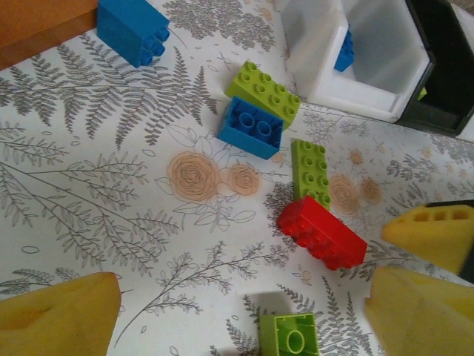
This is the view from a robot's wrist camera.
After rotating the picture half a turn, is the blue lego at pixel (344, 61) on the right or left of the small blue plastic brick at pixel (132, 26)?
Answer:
left
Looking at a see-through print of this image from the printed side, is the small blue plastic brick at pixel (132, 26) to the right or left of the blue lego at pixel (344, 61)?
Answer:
left
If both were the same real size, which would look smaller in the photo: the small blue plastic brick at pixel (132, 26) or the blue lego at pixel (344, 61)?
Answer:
the blue lego
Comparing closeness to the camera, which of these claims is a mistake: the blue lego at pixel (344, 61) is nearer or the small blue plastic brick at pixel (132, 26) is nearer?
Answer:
the blue lego is nearer
